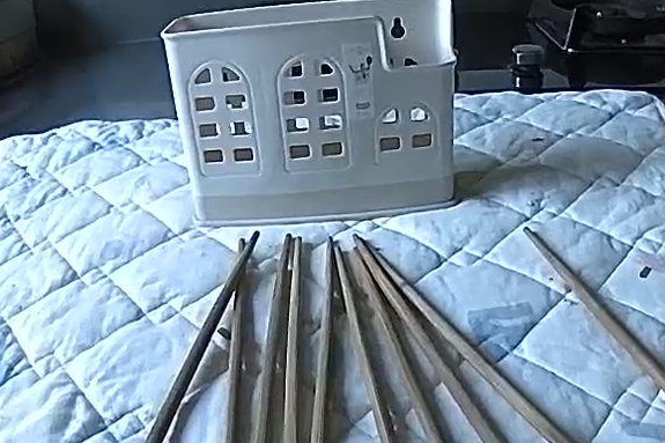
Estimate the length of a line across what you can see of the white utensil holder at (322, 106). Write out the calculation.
Actual size ≈ 18.5 cm
Edge pixels: (178, 119), (451, 103)
Apparent size = √((451 - 178)² + (119 - 103)²) = 273 px
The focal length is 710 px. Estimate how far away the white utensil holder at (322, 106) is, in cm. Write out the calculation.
Depth = focal length · actual size / apparent size = 710 · 18.5 / 273 = 48.1 cm
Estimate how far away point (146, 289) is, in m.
0.424
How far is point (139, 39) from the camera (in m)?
1.138
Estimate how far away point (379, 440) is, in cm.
31.6
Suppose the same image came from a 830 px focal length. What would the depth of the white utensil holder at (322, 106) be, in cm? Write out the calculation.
Depth = focal length · actual size / apparent size = 830 · 18.5 / 273 = 56.2 cm
